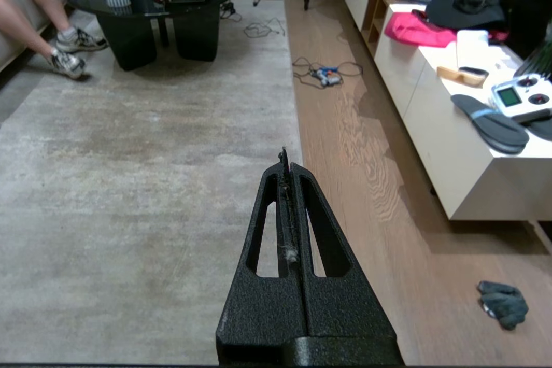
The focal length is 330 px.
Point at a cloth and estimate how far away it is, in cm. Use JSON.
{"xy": [504, 303], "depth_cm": 100.1}
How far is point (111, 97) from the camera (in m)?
1.774
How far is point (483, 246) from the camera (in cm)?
119.8
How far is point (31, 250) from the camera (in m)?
1.154
